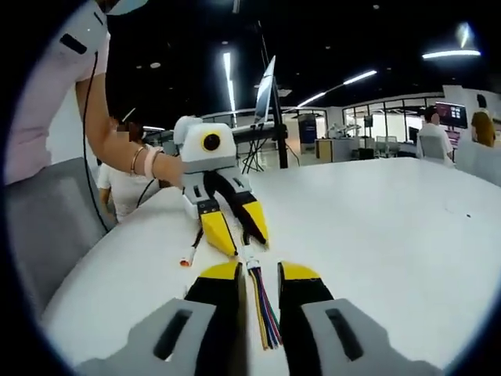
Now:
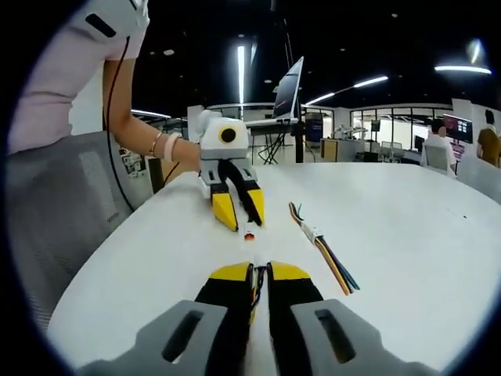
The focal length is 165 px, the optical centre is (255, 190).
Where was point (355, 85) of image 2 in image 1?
[344, 83]
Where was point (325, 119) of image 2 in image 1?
[318, 119]
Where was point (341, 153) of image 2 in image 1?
[336, 152]
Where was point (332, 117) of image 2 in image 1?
[325, 117]
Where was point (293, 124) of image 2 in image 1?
[270, 129]
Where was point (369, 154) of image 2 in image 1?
[364, 151]
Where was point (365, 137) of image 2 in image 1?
[359, 134]
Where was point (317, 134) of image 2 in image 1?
[311, 135]
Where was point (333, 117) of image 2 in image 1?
[325, 117]
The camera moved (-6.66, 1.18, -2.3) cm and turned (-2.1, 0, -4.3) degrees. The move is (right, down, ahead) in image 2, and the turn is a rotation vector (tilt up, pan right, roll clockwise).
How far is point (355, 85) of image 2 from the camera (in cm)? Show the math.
Same point in image 1: (344, 83)
Lens distortion: too large to triangulate
Depth by eye ≈ 355.0 cm
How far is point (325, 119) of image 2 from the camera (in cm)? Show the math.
Same point in image 1: (318, 119)
Lens distortion: too large to triangulate
Depth by eye ≈ 518.8 cm
